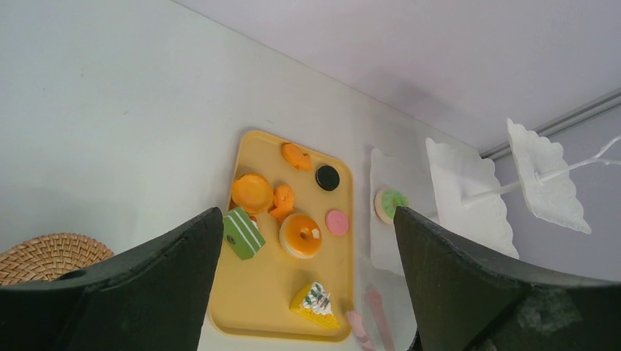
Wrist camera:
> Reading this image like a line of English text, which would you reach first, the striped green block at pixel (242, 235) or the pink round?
the striped green block
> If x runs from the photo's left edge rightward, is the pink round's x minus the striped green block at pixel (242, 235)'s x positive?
yes
